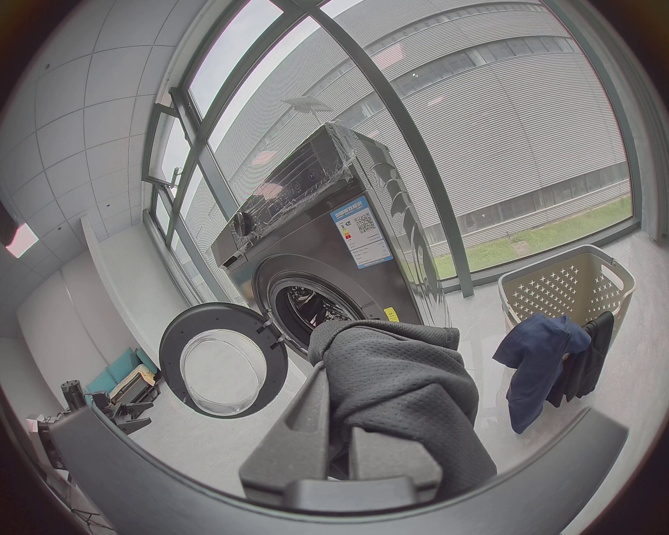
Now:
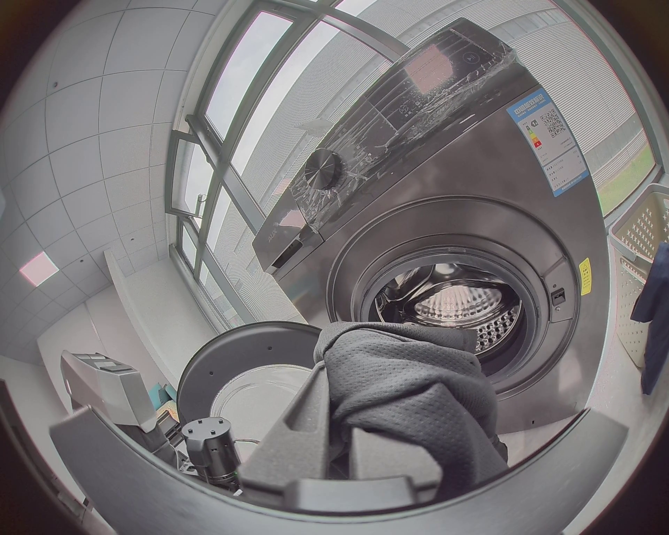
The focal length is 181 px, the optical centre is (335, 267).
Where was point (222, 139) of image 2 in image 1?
[201, 117]
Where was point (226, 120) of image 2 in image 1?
[208, 98]
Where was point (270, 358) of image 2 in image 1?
[217, 326]
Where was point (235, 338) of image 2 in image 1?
[195, 312]
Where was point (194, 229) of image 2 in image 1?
[169, 197]
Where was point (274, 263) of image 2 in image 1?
[223, 264]
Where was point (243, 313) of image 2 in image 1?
[209, 280]
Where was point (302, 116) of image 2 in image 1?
[275, 111]
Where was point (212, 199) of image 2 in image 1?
[187, 174]
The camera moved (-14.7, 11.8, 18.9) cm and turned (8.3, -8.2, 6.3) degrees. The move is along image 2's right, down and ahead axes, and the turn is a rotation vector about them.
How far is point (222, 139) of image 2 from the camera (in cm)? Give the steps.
Same point in image 1: (201, 117)
Lens distortion: too large to triangulate
Estimated depth: about 136.5 cm
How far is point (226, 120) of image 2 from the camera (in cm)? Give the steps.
Same point in image 1: (208, 98)
Lens distortion: too large to triangulate
Estimated depth: about 124.1 cm
